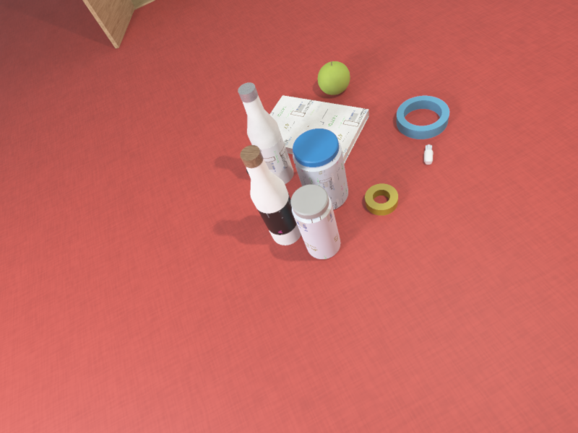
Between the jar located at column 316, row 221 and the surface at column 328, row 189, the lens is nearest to the jar located at column 316, row 221.
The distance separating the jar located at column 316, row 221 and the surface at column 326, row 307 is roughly sixteen centimetres.
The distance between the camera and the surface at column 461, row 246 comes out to sixty-two centimetres.
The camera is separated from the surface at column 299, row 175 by sixty-five centimetres.
